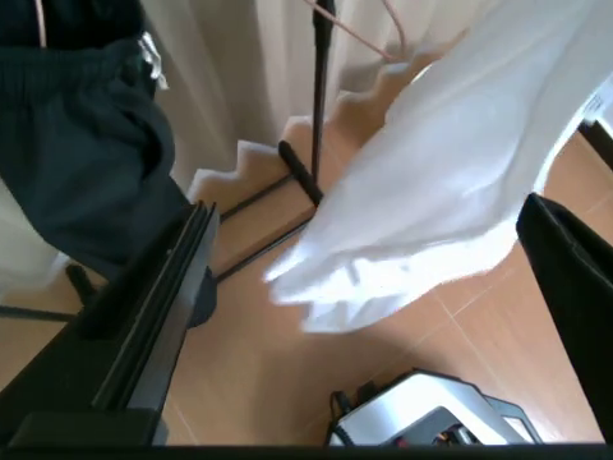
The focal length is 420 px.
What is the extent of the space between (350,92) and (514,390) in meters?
1.089

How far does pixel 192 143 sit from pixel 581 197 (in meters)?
1.276

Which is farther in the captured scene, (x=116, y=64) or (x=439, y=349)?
(x=439, y=349)

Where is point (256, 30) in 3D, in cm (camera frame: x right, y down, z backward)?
(-9.8, -39.3, -82.6)

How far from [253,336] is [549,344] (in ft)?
3.000

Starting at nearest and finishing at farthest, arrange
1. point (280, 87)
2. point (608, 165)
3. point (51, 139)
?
1. point (51, 139)
2. point (280, 87)
3. point (608, 165)

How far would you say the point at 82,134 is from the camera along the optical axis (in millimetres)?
362

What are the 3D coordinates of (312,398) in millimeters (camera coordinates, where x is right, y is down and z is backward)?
(18, 485, -1205)

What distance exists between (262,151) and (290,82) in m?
0.265

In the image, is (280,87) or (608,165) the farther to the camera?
(608,165)

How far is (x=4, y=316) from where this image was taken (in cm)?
84.7

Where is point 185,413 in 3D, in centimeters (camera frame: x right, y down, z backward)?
(-33.7, 51.5, -119.5)

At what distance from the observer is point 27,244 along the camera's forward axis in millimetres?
1071

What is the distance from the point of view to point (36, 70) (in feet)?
1.020

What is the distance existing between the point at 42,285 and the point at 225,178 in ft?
2.023

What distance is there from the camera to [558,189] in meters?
1.384

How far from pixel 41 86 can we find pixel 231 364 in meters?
1.042

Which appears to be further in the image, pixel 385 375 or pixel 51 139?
pixel 385 375

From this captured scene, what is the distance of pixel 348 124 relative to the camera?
4.687 ft

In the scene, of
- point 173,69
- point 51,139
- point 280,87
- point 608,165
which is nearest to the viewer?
point 51,139

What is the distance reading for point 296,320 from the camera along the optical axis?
1263 mm

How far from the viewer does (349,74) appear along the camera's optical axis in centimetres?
132.7

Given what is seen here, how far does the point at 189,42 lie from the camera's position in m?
0.816
